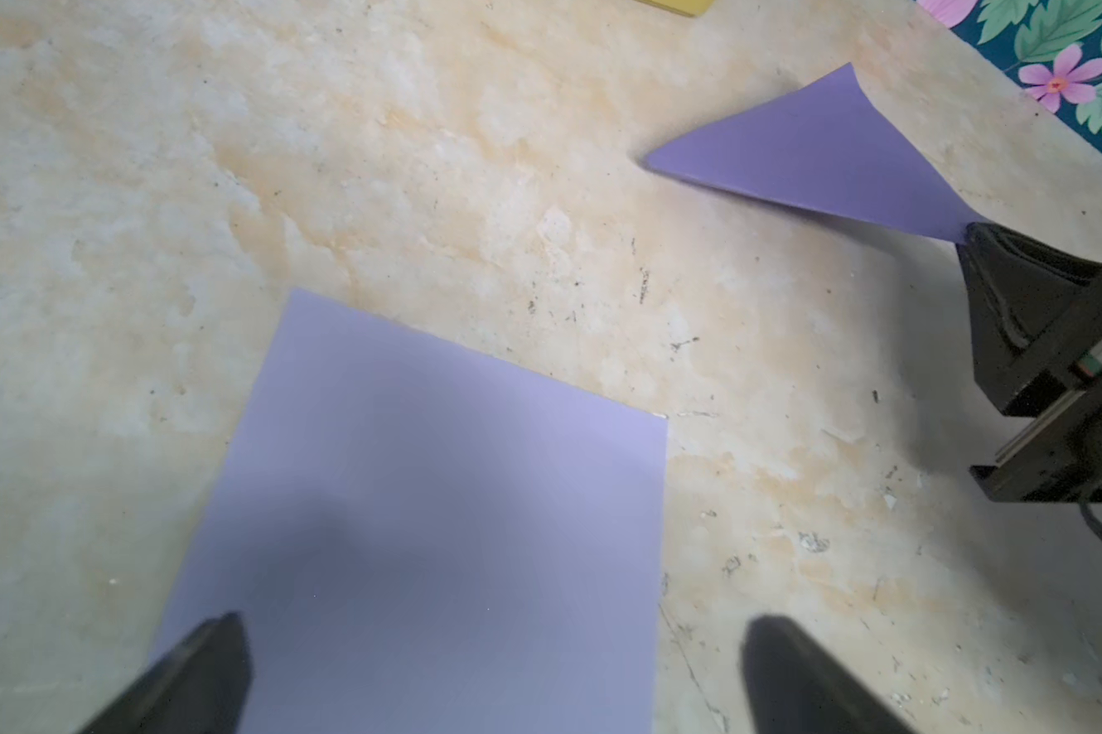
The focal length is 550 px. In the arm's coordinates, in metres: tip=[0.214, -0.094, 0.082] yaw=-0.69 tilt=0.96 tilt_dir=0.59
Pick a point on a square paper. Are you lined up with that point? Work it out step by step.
Square paper: at (426, 562)
Going straight down, the gripper lands at: (404, 628)
Gap right in the image ≈ 0.005 m
Gap up in the image ≈ 0.017 m
Image right, in the arm's axes = (cos(yaw), sin(yaw)) = (cos(-0.69), sin(-0.69)) = (0.771, -0.637)
Image up, in the arm's axes = (-sin(yaw), cos(yaw)) = (0.637, 0.771)
Move = gap right × image right + gap up × image up = 0.005 × (0.771, -0.637) + 0.017 × (0.637, 0.771) = (0.015, 0.010) m
New position = tip + move = (0.214, -0.094) + (0.015, 0.010) = (0.229, -0.084) m
Distance to move = √(0.015² + 0.010²) = 0.018 m
Lined up (within 0.02 m)? 0.018 < 0.02, so yes
